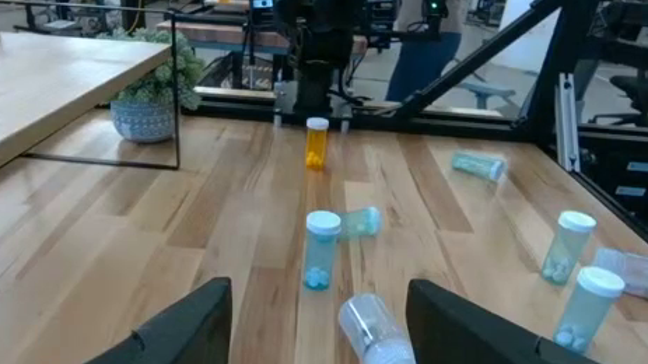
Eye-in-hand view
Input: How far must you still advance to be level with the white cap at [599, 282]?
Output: 17.3 cm.
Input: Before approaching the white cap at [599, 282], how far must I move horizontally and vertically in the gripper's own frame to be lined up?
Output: 19.9 cm right, then 8.5 cm down.
